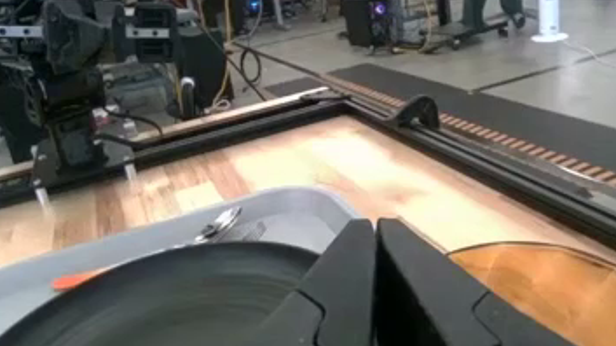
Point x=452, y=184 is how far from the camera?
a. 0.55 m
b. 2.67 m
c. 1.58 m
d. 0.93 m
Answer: a
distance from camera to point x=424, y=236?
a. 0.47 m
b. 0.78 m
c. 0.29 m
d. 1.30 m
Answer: a
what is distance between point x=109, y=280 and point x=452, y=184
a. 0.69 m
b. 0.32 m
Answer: b
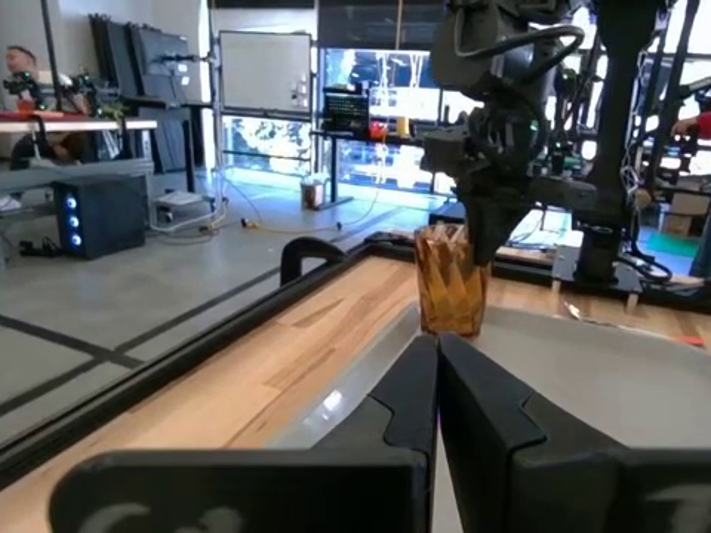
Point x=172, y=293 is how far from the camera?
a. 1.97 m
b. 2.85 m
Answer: b
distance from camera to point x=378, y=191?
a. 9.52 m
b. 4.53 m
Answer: b
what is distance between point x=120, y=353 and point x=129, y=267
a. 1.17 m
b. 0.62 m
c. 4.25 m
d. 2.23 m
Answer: a
